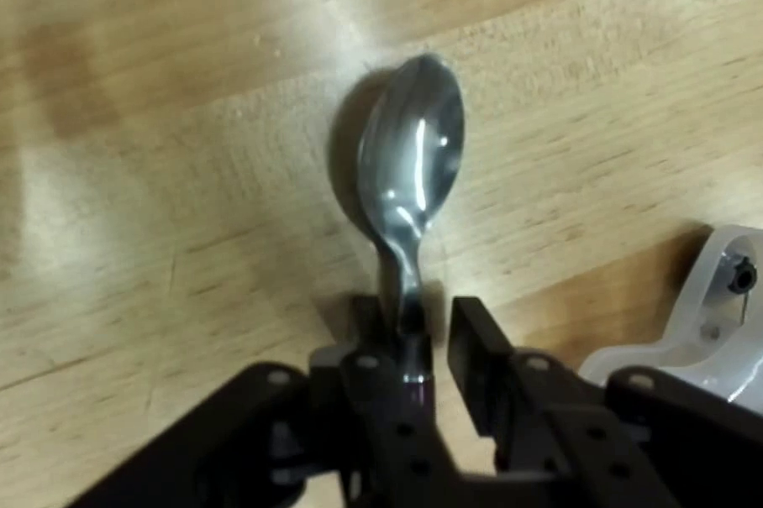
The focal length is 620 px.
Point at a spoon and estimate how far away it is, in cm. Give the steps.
Position in the image: (412, 138)
Edges: (357, 187), (442, 204)
Size in the image = sqrt((442 - 357)^2 + (204 - 187)^2) = 87 px
Physical size ≈ 2.2 cm
Distance = focal length * physical size / size in the image = 620 * 2.2 / 87 = 15.7 cm
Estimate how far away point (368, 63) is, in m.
0.156
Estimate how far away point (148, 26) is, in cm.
14.3
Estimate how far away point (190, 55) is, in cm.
14.6
